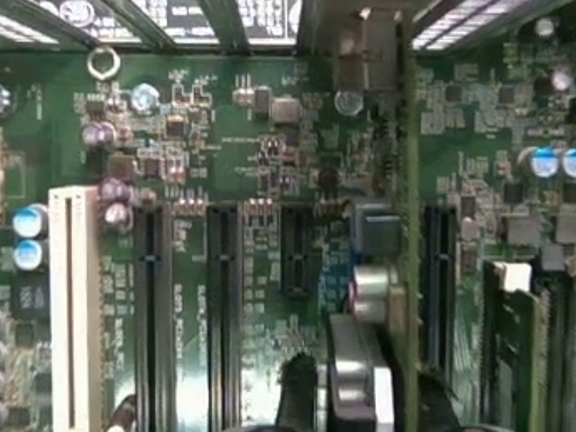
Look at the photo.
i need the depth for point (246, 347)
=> 19.5 centimetres
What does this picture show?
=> It shows a close-up of a green computer circuit board with several expansion slots, small electronic components and a card standing upright in it.
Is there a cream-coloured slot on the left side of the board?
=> Yes, there is.
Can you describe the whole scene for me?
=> A green circuit board fills the view, with a cream-coloured slot on the left and several black slots beside it. A circuit board card stands upright right of the centre, and metal strips with bright gaps run along the top. Dark gripper parts are visible at the bottom edge.
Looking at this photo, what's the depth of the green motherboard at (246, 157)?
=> 19.0 centimetres
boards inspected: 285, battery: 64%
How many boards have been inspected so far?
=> 285 boards
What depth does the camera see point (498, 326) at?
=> 18.6 centimetres
